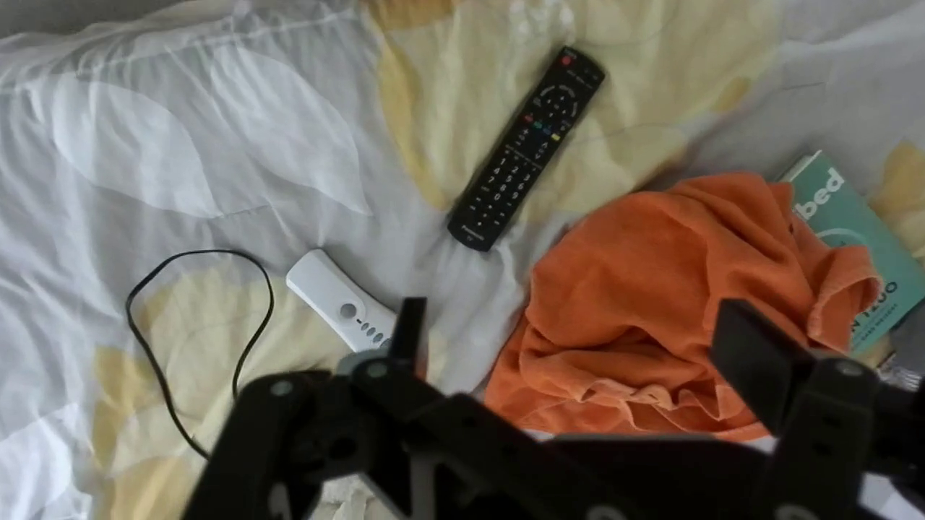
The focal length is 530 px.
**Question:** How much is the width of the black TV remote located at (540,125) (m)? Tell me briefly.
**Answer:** Roughly 0.052 m.

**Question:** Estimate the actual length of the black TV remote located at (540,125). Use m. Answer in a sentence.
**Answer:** I'd guess 0.211 m.

